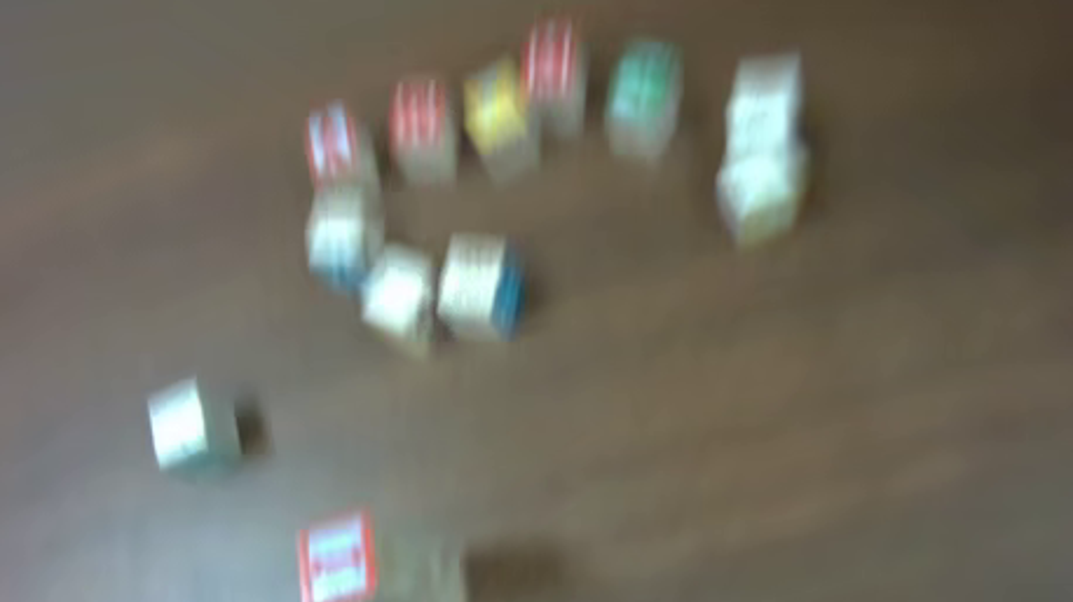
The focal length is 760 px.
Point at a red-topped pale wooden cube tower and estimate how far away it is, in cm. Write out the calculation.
Position in the image: (554, 59)
Edge pixels: (523, 77), (586, 77)
Span in pixels = 586 - 523 = 63 px
Physical span ≈ 3.5 cm
Distance from the camera = focal length · physical span / span in pixels = 760 · 3.5 / 63 = 42.2 cm
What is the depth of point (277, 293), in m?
0.444
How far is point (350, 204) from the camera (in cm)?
41.6
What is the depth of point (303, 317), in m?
0.434
